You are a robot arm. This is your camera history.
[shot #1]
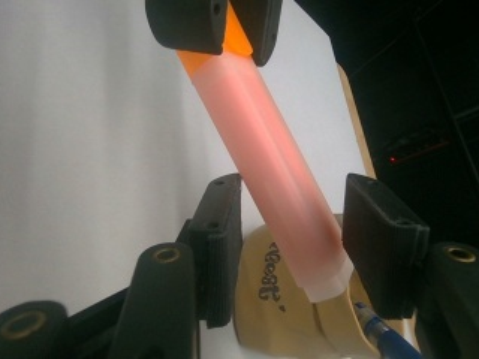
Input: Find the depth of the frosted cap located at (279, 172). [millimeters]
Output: 95 mm
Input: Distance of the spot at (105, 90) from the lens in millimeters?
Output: 177 mm
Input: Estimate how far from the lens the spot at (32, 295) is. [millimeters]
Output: 125 mm
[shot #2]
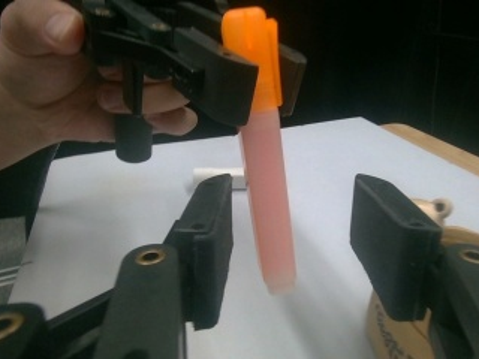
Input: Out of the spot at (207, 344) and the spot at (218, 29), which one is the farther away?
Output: the spot at (207, 344)
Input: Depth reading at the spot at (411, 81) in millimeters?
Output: 1346 mm
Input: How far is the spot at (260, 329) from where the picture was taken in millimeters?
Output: 216 mm
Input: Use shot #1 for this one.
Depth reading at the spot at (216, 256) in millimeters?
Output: 70 mm
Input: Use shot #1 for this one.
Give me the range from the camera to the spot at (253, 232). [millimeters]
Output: 211 mm
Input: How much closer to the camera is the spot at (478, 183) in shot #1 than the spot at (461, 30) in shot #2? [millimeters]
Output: 229 mm
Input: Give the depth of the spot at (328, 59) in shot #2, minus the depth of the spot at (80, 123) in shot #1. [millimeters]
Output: 1056 mm
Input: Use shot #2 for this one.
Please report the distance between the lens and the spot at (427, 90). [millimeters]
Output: 1366 mm
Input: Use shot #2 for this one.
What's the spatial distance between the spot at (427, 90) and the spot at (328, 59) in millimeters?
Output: 509 mm
